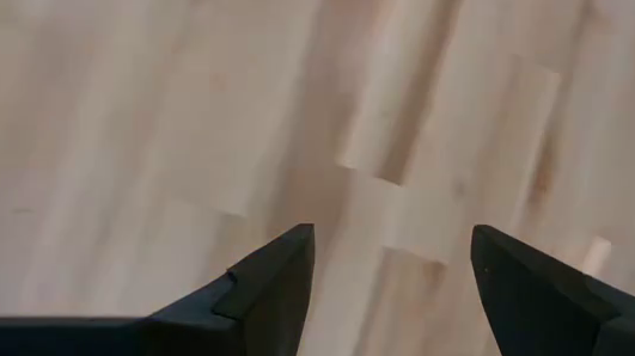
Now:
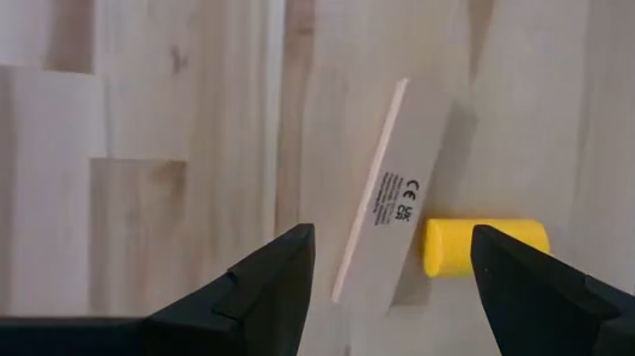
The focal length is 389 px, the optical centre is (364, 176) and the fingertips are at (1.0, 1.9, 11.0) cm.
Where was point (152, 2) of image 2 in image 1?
[452, 143]
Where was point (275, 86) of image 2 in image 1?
[515, 223]
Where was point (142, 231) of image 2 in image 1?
[402, 310]
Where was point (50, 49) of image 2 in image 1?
[381, 164]
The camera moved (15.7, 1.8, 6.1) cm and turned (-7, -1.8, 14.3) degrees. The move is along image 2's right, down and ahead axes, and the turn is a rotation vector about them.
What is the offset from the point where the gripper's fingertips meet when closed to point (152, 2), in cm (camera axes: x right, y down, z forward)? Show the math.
In image 1: (452, 143)
Lens distortion: small
Without the rotation = (452, 143) rotated by (7, 1.8, -14.3) degrees = (450, 71)
Parallax in x = 450 - 152 = 298 px
Pixels from centre = 450 - 364 = 86 px
Depth = (focal length * move right - pixels from centre * move ahead) / parallax = (389 * 15.7 - 86 * 6.1) / 298 = (6107.3 - 524.6) / 298 = 5582.7 / 298 = 18.7 cm
Right of the camera ~ -10.3 cm
Down from the camera ~ -8.5 cm
Offset = (right, down, depth) - fingertips = (-10.3, -8.5, 18.7) - (1.0, 1.9, 11.0) = (-11.3, -10.4, 7.7) cm
Would the fingertips close on that exact spot? no
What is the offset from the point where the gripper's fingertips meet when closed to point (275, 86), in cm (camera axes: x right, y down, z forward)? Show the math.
In image 1: (515, 223)
Lens distortion: small
Without the rotation = (515, 223) rotated by (7, 1.8, -14.3) degrees = (530, 135)
Parallax in x = 530 - 275 = 255 px
Pixels from centre = 530 - 364 = 166 px
Depth = (focal length * move right - pixels from centre * move ahead) / parallax = (389 * 15.7 - 166 * 6.1) / 255 = (6107.3 - 1012.6) / 255 = 5094.7 / 255 = 20.0 cm
Right of the camera = (x - centre x) * depth / focal length = (275 - 364) * 20.0 / 389 = -4.6 cm
Down from the camera = (y - centre y) * depth / focal length = (86 - 176) * 20.0 / 389 = -4.6 cm
Offset = (right, down, depth) - fingertips = (-4.6, -4.6, 20.0) - (1.0, 1.9, 11.0) = (-5.6, -6.5, 9.0) cm
Would the fingertips close on that exact spot? no
